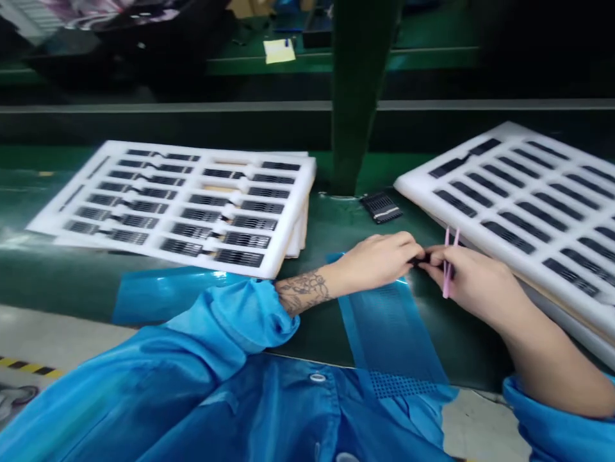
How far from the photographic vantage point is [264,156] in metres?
0.342

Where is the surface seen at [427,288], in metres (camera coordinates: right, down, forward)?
(0.191, 0.121, 0.319)

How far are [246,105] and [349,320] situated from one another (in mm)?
780

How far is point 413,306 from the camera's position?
29.3 centimetres

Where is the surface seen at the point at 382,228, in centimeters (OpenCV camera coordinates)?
(13.2, -0.6, 35.3)

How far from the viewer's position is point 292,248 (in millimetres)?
303

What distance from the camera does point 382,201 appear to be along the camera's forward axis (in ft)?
1.145

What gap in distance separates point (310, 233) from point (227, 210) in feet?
0.482

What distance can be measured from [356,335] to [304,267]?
14.8cm

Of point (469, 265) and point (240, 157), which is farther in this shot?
point (240, 157)

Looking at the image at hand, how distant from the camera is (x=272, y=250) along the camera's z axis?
0.267 metres

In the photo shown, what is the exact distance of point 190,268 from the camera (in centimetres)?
36.4

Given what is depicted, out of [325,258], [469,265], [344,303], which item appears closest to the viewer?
[469,265]

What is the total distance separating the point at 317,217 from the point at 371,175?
16.4cm

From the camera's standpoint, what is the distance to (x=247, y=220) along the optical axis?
296mm

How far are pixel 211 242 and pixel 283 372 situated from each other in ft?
0.797

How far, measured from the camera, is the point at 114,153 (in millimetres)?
383

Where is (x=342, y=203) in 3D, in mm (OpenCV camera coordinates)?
(67, -68, 380)

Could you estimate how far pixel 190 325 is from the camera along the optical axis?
233mm

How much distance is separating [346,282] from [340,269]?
0.023 meters

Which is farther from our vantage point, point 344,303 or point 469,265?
point 344,303

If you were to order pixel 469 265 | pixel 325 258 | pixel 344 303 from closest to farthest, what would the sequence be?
pixel 469 265 < pixel 344 303 < pixel 325 258
